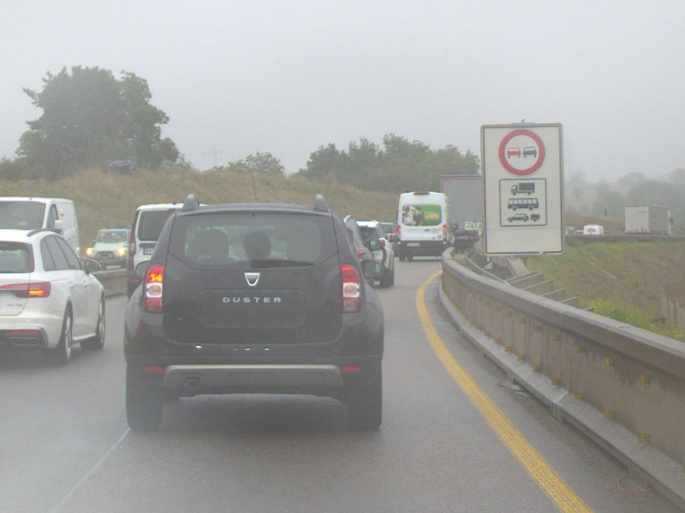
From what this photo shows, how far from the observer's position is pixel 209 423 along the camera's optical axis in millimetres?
14909

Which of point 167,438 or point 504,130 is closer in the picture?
point 167,438

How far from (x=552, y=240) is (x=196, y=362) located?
19.9m

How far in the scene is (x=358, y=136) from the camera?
3447 centimetres

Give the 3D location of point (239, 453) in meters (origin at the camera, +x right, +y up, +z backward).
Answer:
(-0.69, -1.32, -15.02)

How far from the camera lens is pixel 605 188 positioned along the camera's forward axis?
34309mm

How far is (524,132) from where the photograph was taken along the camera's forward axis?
34.4 metres

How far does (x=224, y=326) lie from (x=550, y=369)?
4.31 meters

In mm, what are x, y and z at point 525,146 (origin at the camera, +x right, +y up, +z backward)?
(2801, 1670, -34356)

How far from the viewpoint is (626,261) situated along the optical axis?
112 ft

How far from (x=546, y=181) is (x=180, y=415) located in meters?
19.9

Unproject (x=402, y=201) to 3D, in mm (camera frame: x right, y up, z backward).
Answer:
(919, 845, -34553)

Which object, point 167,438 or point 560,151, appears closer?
point 167,438

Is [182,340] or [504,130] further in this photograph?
[504,130]

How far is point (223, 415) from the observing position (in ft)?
49.0

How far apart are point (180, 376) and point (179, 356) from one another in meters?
0.14

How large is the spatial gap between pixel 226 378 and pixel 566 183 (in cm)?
1999

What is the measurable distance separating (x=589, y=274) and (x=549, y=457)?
67.3 ft

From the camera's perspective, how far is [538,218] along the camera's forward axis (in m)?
34.4

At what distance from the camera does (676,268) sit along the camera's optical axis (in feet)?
112

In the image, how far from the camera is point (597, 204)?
113 feet
